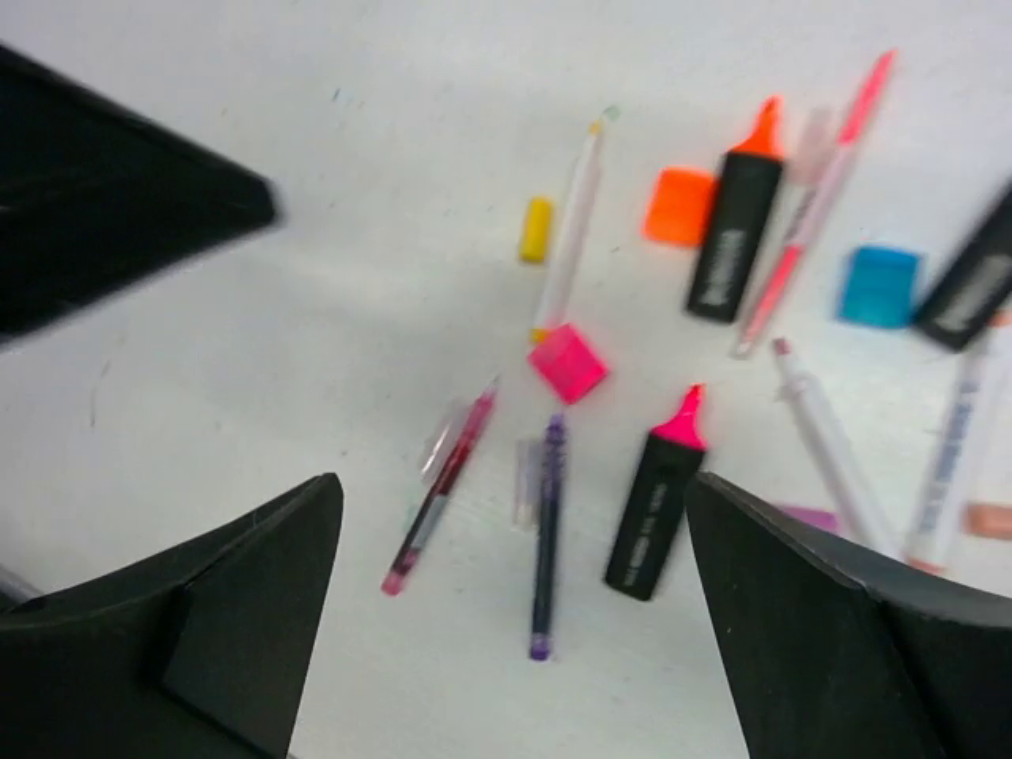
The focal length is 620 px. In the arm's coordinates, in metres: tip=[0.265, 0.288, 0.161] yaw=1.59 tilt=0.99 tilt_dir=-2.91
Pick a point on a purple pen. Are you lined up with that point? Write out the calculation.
Purple pen: at (554, 459)
Where the gripper would land, going straight down: (615, 450)
Offset right in the image ≈ -0.028 m
Offset up in the image ≈ -0.004 m
Image right, in the arm's axes = (cos(yaw), sin(yaw)) = (cos(1.59), sin(1.59)) = (-0.019, 1.000)
Image up, in the arm's axes = (-sin(yaw), cos(yaw)) = (-1.000, -0.019)
Move = offset right × image right + offset up × image up = -0.028 × (-0.019, 1.000) + (-0.004) × (-1.000, -0.019) = (0.005, -0.028) m
Target = tip + move = (0.265, 0.288) + (0.005, -0.028) = (0.270, 0.260) m
Length of the move = √(0.005² + (-0.028)²) = 0.028 m
Lined up (within 0.02 m)? 0.028 ≥ 0.02, so no
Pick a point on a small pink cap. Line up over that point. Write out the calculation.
Small pink cap: at (571, 367)
Where the gripper would land, going straight down: (615, 450)
Offset right in the image ≈ -0.018 m
Offset up in the image ≈ 0.038 m
Image right, in the arm's axes = (cos(yaw), sin(yaw)) = (cos(1.59), sin(1.59)) = (-0.019, 1.000)
Image up, in the arm's axes = (-sin(yaw), cos(yaw)) = (-1.000, -0.019)
Move = offset right × image right + offset up × image up = -0.018 × (-0.019, 1.000) + 0.038 × (-1.000, -0.019) = (-0.038, -0.019) m
Target = tip + move = (0.265, 0.288) + (-0.038, -0.019) = (0.227, 0.269) m
Length of the move = √((-0.038)² + (-0.019)²) = 0.042 m
Lined up already (within 0.02 m)? 0.042 ≥ 0.02, so no
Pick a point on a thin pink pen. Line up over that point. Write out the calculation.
Thin pink pen: at (819, 196)
Where the gripper would land, going straight down: (615, 450)
Offset right in the image ≈ 0.090 m
Offset up in the image ≈ 0.110 m
Image right, in the arm's axes = (cos(yaw), sin(yaw)) = (cos(1.59), sin(1.59)) = (-0.019, 1.000)
Image up, in the arm's axes = (-sin(yaw), cos(yaw)) = (-1.000, -0.019)
Move = offset right × image right + offset up × image up = 0.090 × (-0.019, 1.000) + 0.110 × (-1.000, -0.019) = (-0.112, 0.088) m
Target = tip + move = (0.265, 0.288) + (-0.112, 0.088) = (0.153, 0.376) m
Length of the move = √((-0.112)² + 0.088²) = 0.142 m
Lined up already (within 0.02 m)? 0.142 ≥ 0.02, so no
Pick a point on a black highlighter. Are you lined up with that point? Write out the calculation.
Black highlighter: at (753, 165)
Where the gripper would land, going straight down: (615, 450)
Offset right in the image ≈ 0.063 m
Offset up in the image ≈ 0.124 m
Image right, in the arm's axes = (cos(yaw), sin(yaw)) = (cos(1.59), sin(1.59)) = (-0.019, 1.000)
Image up, in the arm's axes = (-sin(yaw), cos(yaw)) = (-1.000, -0.019)
Move = offset right × image right + offset up × image up = 0.063 × (-0.019, 1.000) + 0.124 × (-1.000, -0.019) = (-0.125, 0.061) m
Target = tip + move = (0.265, 0.288) + (-0.125, 0.061) = (0.140, 0.349) m
Length of the move = √((-0.125)² + 0.061²) = 0.139 m
Lined up (within 0.02 m)? 0.139 ≥ 0.02, so no
